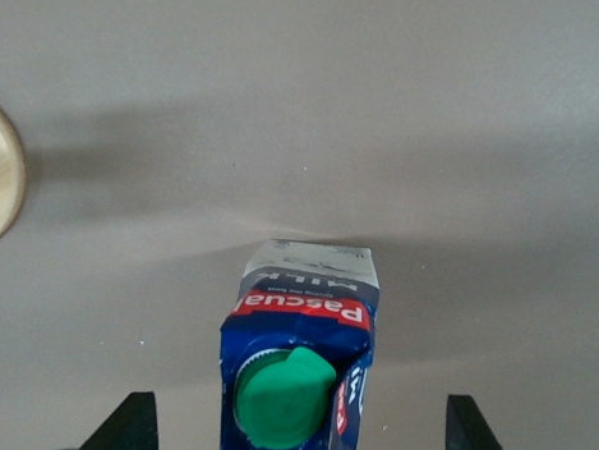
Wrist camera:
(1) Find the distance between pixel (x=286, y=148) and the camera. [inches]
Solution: 13.6
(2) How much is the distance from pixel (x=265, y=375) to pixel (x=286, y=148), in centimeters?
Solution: 20.8
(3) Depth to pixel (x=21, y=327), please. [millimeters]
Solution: 376
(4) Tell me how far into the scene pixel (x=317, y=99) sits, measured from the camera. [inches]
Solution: 13.3
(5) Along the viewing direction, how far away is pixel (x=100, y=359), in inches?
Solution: 14.8
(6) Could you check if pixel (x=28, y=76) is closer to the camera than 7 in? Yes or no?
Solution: no
